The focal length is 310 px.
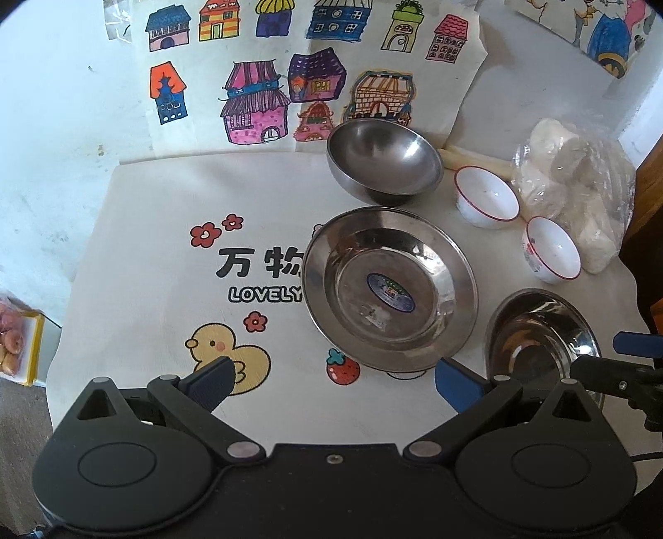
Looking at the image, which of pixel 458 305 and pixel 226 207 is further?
pixel 226 207

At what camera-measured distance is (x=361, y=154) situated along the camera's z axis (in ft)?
1.05

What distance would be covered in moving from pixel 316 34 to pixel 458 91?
0.18 metres

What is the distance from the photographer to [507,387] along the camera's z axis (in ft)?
0.28

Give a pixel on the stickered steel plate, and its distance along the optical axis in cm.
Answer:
(389, 290), 28.3 cm

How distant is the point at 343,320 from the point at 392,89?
26.1 cm

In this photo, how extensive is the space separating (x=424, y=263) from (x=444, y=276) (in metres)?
0.03

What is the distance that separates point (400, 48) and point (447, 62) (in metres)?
0.06

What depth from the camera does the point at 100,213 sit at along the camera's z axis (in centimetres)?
28.3

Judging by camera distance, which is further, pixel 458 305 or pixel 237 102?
pixel 237 102

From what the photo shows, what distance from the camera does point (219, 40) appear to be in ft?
0.72

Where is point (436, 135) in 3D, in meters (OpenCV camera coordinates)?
(0.131, -0.194, 0.353)

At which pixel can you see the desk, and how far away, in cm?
(137, 232), 27.8 cm

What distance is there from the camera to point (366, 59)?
0.862ft

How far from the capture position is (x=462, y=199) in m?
0.31

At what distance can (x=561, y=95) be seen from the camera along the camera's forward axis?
0.28m

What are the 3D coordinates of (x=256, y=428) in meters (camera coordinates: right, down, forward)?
(-0.059, 0.108, 0.211)

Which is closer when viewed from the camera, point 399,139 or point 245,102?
point 245,102

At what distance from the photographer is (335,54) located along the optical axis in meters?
0.25
